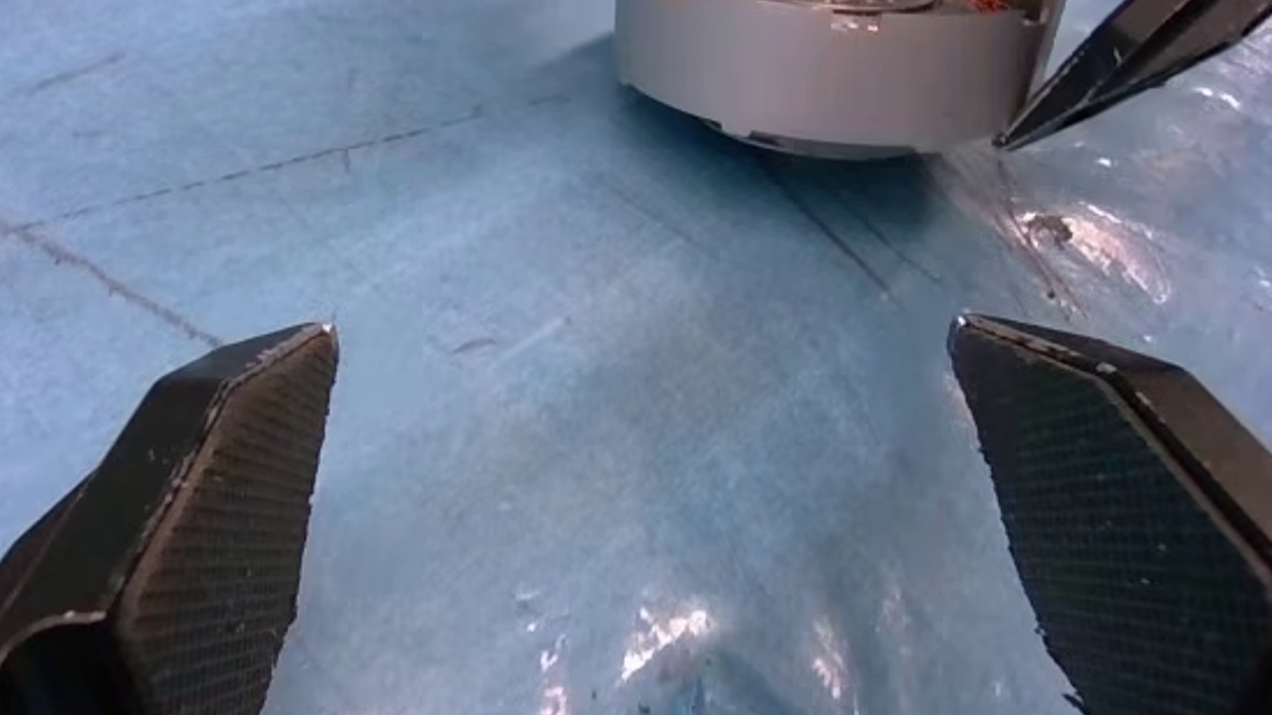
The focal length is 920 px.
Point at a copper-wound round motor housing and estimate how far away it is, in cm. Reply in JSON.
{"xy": [908, 75], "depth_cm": 16.3}
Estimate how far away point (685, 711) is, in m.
0.12
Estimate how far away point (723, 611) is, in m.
0.13
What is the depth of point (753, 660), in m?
0.12
